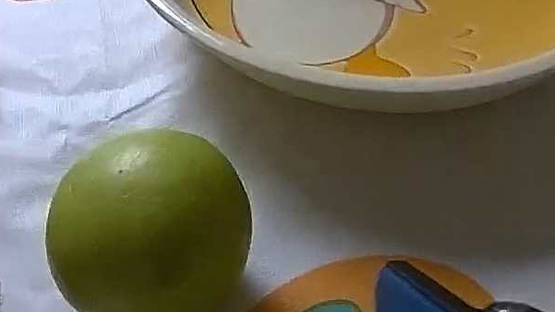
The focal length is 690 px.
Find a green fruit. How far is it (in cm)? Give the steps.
Pixel: (148, 233)
Edge pixels: (49, 266), (249, 199)
Apparent span = √((249 - 49)² + (266 - 199)²) = 211 px
True span ≈ 5.2 cm
Depth = focal length · true span / apparent span = 690 · 5.2 / 211 = 17.0 cm
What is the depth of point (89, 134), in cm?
23.6
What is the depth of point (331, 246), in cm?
19.2
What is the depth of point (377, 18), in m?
0.239
